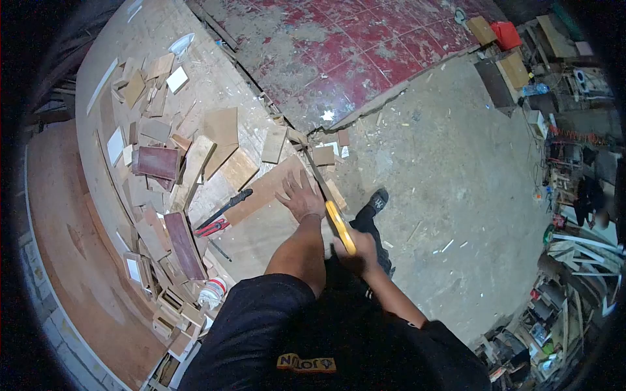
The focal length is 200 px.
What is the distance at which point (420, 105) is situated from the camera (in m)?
1.191

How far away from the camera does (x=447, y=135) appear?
4.172ft

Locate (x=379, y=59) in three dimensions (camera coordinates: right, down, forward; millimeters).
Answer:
(357, -911, 1010)

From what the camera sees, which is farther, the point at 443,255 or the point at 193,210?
the point at 443,255

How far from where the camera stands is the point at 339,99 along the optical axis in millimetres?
1089

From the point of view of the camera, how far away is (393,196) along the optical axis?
1.356m

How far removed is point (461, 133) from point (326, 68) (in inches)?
45.10

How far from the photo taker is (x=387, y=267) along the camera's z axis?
2.419ft

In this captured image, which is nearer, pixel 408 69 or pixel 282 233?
pixel 282 233

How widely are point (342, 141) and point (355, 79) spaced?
0.419 metres

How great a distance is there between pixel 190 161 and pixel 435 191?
153.5 centimetres

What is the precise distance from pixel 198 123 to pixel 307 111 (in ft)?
2.311

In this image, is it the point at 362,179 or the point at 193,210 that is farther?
the point at 362,179

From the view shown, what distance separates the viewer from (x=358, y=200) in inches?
53.83

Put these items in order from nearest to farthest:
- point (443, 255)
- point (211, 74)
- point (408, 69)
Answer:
1. point (211, 74)
2. point (408, 69)
3. point (443, 255)

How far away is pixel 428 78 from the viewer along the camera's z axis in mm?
1117

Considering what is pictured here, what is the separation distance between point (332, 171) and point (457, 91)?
1210 mm

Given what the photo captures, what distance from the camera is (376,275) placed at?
41.9 cm

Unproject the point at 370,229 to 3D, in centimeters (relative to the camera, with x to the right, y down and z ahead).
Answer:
(24.8, 14.3, 105.3)

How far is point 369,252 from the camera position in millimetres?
427

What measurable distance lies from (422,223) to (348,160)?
0.754 meters

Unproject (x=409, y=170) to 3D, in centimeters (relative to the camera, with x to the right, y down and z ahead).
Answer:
(60.6, -22.6, 131.8)

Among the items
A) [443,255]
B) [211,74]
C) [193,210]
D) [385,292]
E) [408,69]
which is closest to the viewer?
[385,292]
